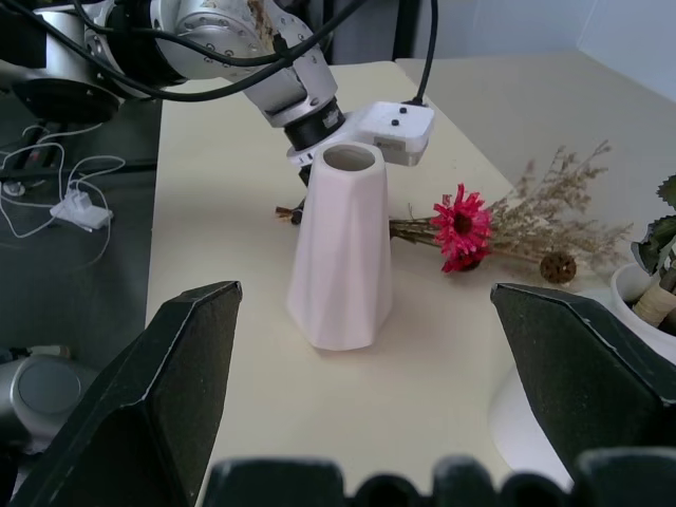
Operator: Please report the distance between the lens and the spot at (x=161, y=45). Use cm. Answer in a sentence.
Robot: Looking through the camera, the spot at (x=161, y=45) is about 27.9 cm away.
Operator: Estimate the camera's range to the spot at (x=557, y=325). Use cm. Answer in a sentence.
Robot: In this image, the depth of the spot at (x=557, y=325) is roughly 7.8 cm.
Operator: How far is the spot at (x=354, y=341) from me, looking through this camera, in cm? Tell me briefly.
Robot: The spot at (x=354, y=341) sits 30.5 cm from the camera.
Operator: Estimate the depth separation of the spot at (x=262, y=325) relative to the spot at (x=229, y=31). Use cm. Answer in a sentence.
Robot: Compared with the spot at (x=229, y=31), the spot at (x=262, y=325) is farther from the lens by 6.3 cm.
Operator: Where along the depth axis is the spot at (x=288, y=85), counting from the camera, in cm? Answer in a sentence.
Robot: The camera is separated from the spot at (x=288, y=85) by 30.1 cm.
